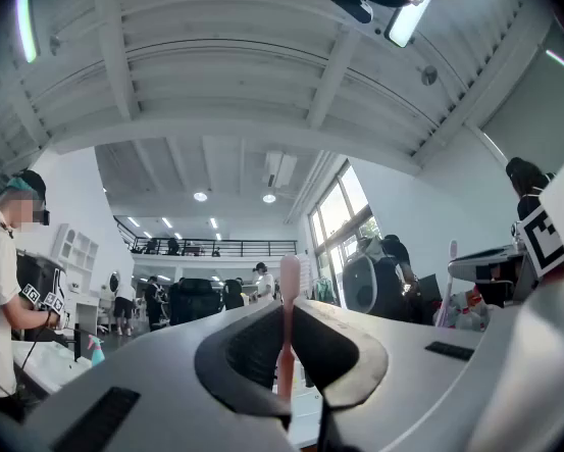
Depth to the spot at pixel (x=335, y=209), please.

5398 mm.

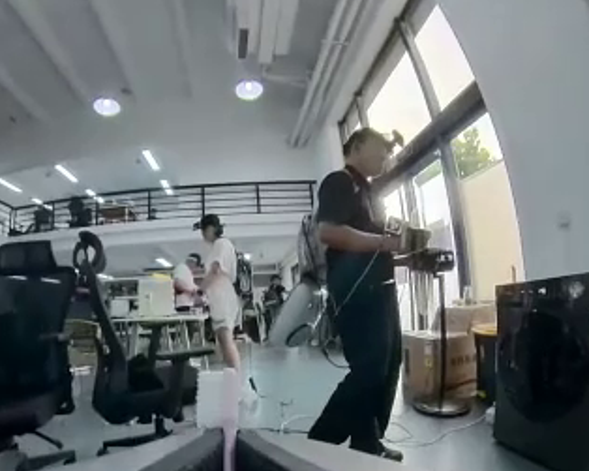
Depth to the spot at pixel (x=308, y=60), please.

5658 mm.

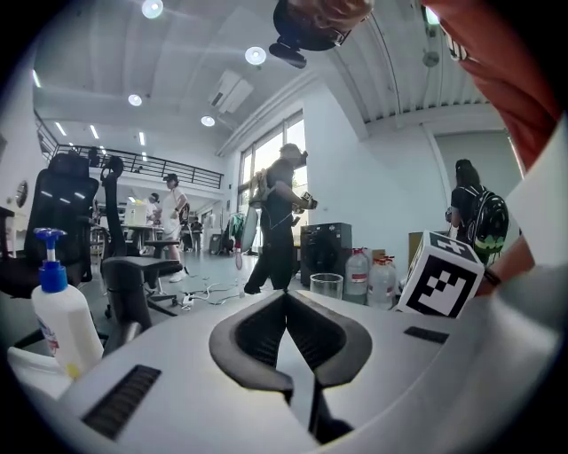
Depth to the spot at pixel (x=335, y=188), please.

2132 mm.

